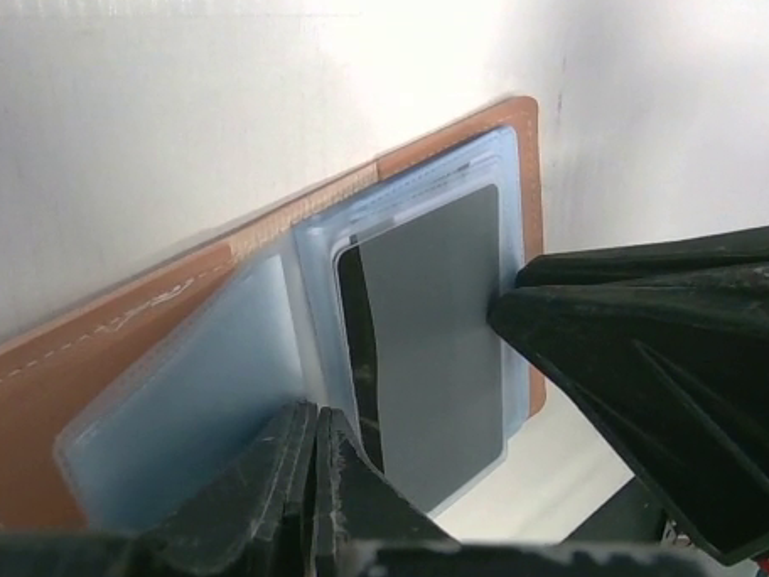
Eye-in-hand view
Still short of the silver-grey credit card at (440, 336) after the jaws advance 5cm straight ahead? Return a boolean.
False
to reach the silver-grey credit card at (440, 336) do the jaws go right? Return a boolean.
True
